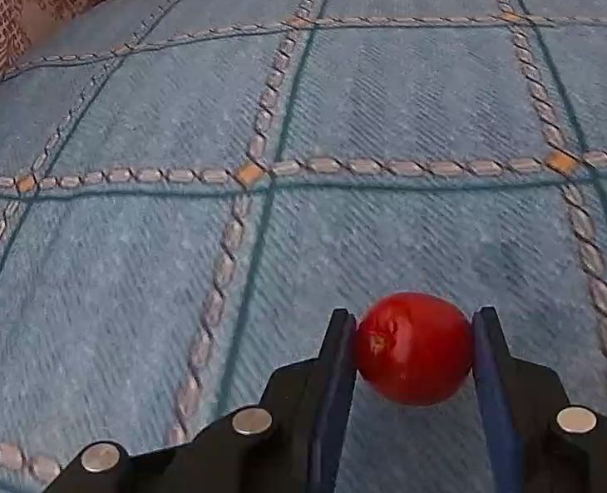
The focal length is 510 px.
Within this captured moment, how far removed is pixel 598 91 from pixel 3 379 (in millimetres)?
283

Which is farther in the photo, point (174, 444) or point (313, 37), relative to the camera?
point (313, 37)

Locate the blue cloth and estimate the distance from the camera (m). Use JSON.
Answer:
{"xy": [461, 110], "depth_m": 0.212}

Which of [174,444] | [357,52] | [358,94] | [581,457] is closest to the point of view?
[581,457]

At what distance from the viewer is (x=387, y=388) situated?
114 mm

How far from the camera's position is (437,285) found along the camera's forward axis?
159mm

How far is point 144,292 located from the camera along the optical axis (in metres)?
0.178

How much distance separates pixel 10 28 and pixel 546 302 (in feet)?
1.421

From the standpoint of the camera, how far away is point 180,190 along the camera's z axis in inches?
8.21

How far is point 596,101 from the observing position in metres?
0.199

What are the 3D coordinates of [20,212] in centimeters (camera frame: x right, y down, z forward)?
(-14.0, -1.2, 22.3)

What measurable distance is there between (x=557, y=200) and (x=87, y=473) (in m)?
0.170

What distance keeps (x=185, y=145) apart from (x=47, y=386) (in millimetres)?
122

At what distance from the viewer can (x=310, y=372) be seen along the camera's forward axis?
101 mm

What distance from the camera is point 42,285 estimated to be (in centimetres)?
19.0

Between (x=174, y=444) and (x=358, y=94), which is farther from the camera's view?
(x=358, y=94)

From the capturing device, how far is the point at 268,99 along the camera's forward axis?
24.0 centimetres

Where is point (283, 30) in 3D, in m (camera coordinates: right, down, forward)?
(-0.016, -0.127, 0.286)
